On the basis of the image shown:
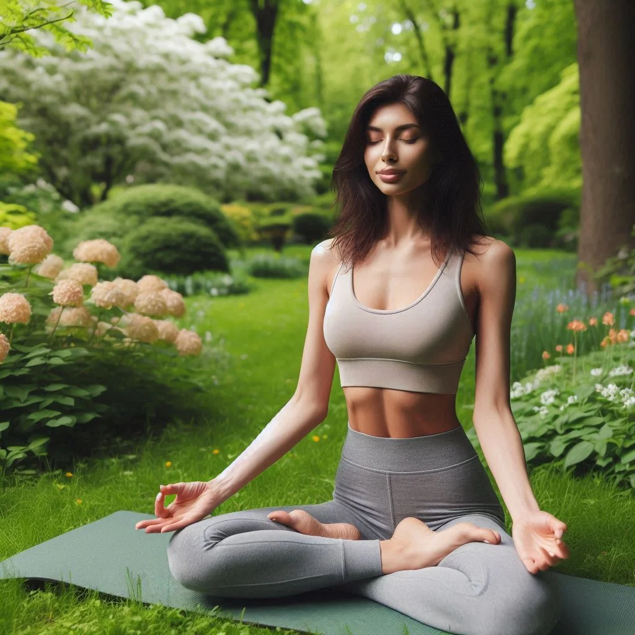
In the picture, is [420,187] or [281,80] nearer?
[420,187]

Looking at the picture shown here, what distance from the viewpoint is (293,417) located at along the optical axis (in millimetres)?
2504

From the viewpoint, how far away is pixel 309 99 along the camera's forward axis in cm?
2936

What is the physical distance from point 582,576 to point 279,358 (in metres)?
4.24

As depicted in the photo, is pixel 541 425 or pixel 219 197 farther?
pixel 219 197

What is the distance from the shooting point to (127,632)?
2.22 meters

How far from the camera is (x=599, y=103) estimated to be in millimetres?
6629

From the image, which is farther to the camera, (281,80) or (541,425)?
(281,80)

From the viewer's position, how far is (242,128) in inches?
559

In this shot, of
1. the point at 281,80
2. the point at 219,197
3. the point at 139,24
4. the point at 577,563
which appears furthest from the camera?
the point at 281,80

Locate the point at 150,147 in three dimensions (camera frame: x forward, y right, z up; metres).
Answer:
(12.50, -2.82, 2.86)

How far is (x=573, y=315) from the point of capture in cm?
555

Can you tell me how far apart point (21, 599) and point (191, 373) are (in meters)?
2.56

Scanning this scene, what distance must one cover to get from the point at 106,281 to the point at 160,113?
30.4 feet

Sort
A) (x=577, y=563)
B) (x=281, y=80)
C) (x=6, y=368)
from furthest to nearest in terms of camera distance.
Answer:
(x=281, y=80)
(x=6, y=368)
(x=577, y=563)

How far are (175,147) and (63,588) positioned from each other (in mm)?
11251

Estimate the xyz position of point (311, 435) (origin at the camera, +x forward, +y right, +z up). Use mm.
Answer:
(4566, -36, -724)

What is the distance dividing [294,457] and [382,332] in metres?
2.01

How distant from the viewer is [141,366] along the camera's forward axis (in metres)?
4.50

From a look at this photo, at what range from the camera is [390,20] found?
76.3 ft

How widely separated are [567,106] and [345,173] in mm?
11419

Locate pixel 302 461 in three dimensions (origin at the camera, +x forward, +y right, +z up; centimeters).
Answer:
(403, -8, -78)

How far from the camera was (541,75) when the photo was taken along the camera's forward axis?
16.8m
